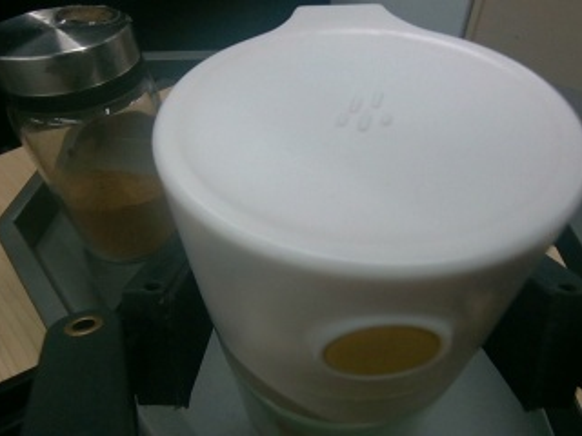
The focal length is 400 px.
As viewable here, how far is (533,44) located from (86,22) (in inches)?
52.17

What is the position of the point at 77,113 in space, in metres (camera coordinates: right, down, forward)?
(-0.076, -0.037, 0.142)

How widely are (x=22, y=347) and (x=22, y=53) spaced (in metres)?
0.25

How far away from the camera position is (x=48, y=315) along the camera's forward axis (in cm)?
15.9

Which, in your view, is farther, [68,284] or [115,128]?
[68,284]

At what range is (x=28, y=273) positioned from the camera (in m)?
0.17

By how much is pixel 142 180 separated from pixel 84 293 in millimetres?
62

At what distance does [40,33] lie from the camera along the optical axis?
0.14 meters

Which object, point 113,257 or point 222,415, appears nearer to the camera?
point 222,415

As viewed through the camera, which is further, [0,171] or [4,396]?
[0,171]

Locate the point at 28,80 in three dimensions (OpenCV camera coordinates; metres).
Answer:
(-0.087, -0.046, 0.133)

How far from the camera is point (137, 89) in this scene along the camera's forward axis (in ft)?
0.50

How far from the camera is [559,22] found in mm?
1067

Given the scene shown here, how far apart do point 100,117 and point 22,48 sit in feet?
0.10

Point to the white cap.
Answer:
(373,182)

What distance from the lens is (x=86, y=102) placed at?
0.14 metres

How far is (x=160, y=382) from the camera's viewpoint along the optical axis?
76mm

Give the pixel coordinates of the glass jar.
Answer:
(90, 137)

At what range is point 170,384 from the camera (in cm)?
7.6
